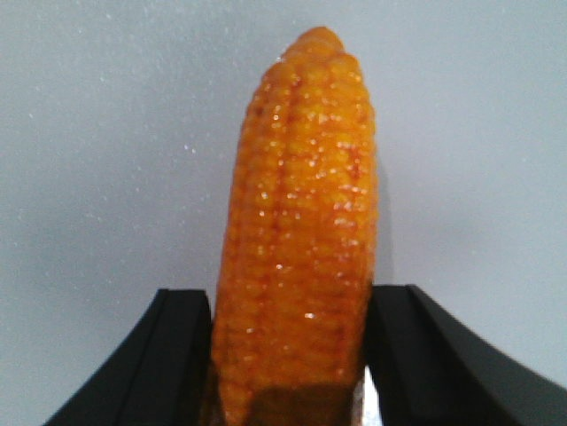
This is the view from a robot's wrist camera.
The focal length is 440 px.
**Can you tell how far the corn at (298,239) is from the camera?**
0.096 m

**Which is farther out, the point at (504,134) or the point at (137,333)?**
the point at (504,134)

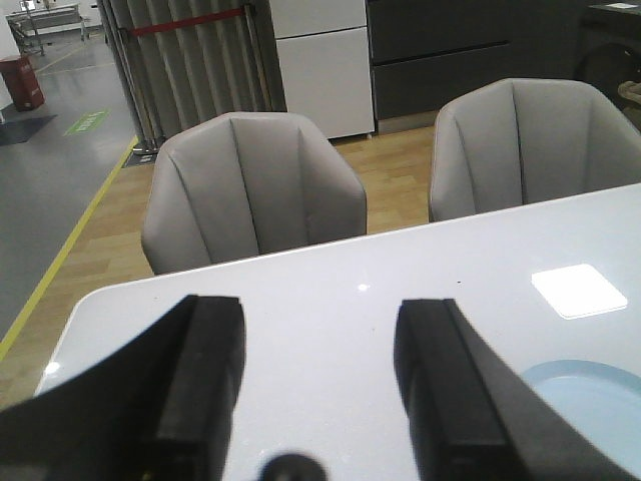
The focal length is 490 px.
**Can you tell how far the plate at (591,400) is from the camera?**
0.557 m

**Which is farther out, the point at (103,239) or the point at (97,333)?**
the point at (103,239)

